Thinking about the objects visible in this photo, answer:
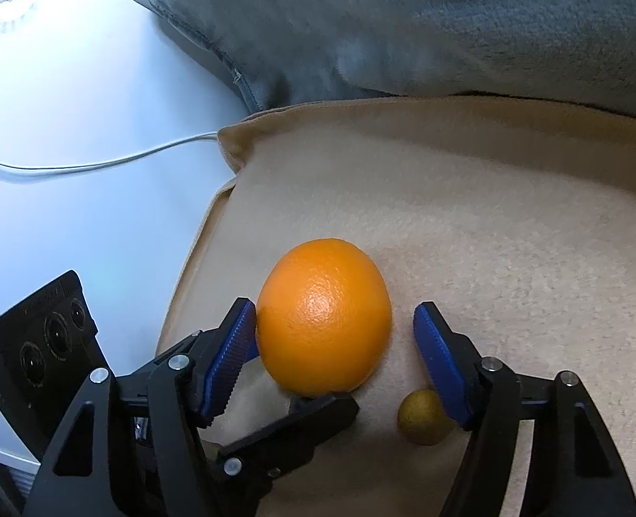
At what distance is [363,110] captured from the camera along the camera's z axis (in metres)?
0.171

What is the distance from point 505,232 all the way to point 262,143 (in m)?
0.223

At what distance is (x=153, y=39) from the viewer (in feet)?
0.592

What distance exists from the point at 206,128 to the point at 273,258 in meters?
0.156

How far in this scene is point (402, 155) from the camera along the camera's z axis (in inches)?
6.10

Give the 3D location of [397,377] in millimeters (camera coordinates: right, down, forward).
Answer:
(38, 58, 130)

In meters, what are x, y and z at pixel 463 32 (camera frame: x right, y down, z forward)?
(0.052, -0.081, 0.072)

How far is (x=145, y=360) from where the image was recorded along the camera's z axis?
0.294 m

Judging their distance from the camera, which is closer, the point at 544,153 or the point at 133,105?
the point at 544,153

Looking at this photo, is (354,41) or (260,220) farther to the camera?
(260,220)

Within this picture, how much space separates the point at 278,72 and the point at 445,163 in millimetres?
157

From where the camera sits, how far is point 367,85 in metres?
0.154

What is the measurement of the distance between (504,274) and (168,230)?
0.287m

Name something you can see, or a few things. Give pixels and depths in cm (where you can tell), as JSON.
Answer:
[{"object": "grey blanket", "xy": [424, 3], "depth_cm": 7.1}, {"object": "beige cloth", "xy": [519, 225], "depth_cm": 10.5}, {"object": "white cable", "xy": [70, 168]}, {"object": "large orange", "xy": [325, 322], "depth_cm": 10.9}, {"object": "small yellow-brown fruit", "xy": [424, 417], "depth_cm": 10.0}]

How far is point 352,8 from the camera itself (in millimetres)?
98

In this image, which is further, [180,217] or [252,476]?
[180,217]

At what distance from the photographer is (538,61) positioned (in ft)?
0.203

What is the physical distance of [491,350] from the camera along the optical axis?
10.3 cm
